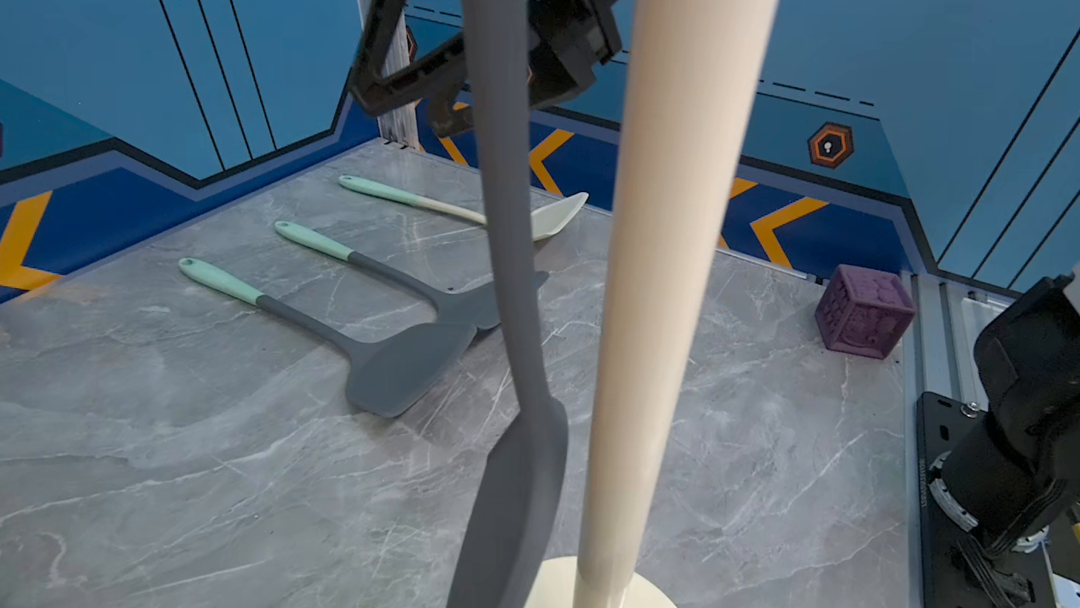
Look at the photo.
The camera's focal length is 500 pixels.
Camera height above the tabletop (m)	0.29
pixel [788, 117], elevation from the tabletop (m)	0.13
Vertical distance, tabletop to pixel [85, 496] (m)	0.00
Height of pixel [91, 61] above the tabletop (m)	0.14
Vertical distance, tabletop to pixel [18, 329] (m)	0.00
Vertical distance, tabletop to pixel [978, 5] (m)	0.24
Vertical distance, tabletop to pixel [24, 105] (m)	0.12
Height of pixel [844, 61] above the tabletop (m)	0.18
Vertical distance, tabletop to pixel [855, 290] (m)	0.06
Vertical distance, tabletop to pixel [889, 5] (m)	0.23
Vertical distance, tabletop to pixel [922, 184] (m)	0.09
